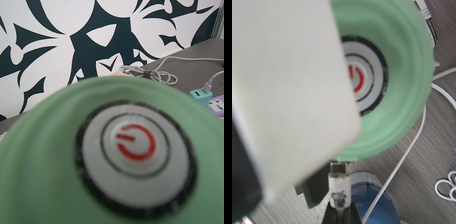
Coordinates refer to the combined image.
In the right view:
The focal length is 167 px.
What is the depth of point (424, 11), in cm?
25.0
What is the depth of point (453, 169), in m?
0.30
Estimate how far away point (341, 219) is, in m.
0.08
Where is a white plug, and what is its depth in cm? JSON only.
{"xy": [339, 187], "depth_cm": 7.9}
